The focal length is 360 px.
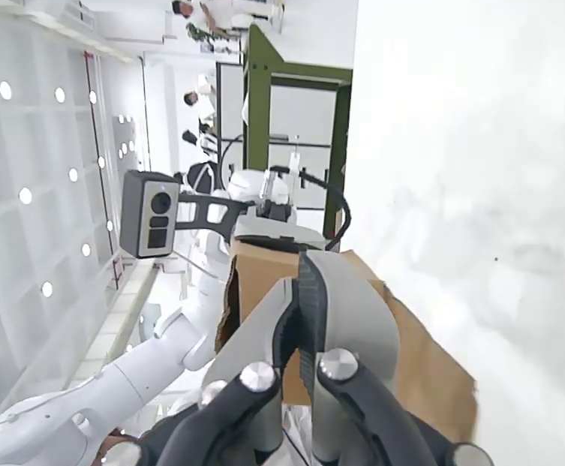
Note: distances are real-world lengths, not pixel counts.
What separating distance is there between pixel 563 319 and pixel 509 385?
86 millimetres

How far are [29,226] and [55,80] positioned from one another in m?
2.41

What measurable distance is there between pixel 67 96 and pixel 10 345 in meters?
4.07

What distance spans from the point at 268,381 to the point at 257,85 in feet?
2.86

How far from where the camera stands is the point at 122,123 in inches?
273.79

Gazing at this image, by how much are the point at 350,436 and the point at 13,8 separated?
6.23 meters

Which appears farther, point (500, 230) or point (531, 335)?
point (500, 230)

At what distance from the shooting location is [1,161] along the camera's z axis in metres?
4.77

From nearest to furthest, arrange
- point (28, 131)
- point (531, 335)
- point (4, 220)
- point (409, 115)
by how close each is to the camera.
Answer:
1. point (531, 335)
2. point (409, 115)
3. point (4, 220)
4. point (28, 131)

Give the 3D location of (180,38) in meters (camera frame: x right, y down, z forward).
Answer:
(-1.717, -3.222, 6.370)

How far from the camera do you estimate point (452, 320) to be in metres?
0.36

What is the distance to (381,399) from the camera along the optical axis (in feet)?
0.24

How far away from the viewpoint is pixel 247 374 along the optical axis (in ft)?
0.26

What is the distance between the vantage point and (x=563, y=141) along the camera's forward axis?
0.773ft

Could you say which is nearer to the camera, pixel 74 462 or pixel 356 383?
pixel 356 383

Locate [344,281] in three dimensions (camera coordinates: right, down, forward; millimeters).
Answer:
(18, 15, 105)

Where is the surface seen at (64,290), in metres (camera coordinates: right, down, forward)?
(-3.485, 0.914, 5.781)

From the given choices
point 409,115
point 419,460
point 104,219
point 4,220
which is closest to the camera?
point 419,460

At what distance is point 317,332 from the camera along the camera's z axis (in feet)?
0.33

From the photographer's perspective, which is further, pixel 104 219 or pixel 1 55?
pixel 104 219

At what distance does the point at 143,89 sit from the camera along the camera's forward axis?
6.82 metres

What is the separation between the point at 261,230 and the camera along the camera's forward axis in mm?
227

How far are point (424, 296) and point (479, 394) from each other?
0.13m
